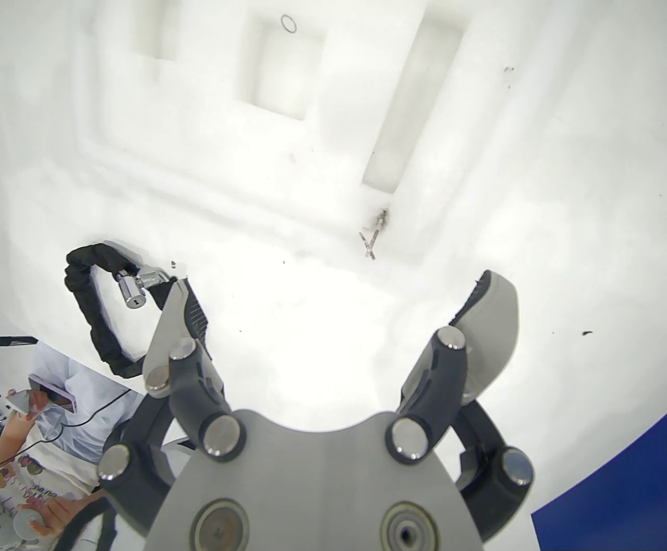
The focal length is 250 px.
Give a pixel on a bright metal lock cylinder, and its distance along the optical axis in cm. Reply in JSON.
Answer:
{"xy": [132, 294], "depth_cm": 25.2}

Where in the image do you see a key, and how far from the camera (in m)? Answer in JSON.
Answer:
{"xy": [372, 246], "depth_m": 0.187}

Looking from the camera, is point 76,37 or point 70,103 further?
point 70,103

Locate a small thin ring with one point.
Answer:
(288, 24)

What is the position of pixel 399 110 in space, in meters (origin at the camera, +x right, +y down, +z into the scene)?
(0.043, -0.090, 0.145)

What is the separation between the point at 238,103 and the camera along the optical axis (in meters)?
0.16

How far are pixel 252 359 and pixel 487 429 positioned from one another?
28.2cm

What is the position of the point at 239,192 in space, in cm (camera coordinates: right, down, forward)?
(-6.4, -5.0, 17.9)

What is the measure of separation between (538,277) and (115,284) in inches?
18.26

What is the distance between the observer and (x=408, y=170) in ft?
0.51

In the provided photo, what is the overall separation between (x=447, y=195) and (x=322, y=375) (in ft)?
0.76

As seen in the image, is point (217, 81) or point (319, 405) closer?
point (217, 81)

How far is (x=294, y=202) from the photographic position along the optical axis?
175mm

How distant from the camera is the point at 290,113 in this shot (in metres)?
0.16

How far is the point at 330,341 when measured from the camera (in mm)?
265

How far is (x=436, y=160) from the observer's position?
0.15 meters

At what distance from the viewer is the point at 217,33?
0.491 feet

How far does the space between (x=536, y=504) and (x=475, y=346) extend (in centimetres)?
43.8

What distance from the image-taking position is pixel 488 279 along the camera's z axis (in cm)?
9.5

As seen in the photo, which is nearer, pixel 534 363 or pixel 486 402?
pixel 534 363
